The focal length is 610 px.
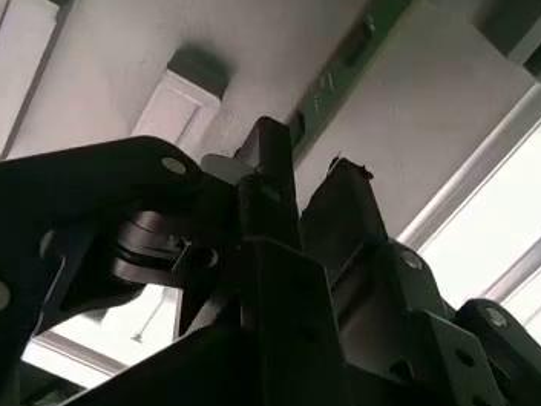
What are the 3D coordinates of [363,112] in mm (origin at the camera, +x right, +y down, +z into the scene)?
(27, -26, 176)

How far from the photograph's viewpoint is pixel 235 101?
17.5cm

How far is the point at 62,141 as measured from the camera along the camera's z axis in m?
0.184

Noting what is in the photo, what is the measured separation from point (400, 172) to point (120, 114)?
0.086 metres

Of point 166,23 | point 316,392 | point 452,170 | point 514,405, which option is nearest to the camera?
point 316,392

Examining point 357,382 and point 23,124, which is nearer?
point 357,382

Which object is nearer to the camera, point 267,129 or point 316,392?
point 316,392

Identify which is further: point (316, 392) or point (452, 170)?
point (452, 170)

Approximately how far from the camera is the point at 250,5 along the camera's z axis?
0.161 meters

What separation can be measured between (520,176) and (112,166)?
0.138m

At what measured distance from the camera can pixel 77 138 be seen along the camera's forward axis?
0.599 feet

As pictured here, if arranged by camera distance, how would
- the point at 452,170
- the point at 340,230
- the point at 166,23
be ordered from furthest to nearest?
1. the point at 452,170
2. the point at 166,23
3. the point at 340,230

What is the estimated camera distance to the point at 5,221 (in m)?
0.083

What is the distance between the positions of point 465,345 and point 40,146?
0.139m

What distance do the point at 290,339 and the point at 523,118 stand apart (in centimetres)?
13.3

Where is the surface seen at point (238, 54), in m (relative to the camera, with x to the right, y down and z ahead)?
(-0.009, -0.041, 0.168)

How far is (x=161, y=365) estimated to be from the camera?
0.254ft

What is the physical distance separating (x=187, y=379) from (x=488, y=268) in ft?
0.531

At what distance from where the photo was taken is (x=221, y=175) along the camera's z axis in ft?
0.413

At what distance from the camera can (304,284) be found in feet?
0.311

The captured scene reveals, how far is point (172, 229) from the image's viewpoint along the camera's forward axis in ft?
0.364

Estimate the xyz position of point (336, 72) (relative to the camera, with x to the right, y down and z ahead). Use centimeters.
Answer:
(1.8, -3.5, 16.2)

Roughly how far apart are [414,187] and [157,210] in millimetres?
105
